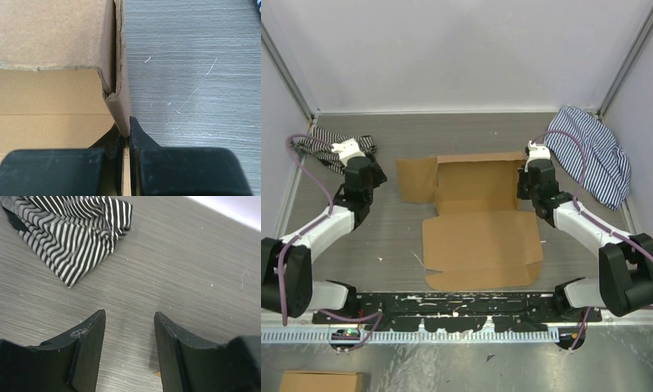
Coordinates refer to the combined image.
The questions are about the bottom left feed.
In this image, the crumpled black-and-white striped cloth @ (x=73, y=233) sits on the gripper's left.
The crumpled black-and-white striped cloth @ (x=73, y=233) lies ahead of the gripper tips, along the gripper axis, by 17 cm.
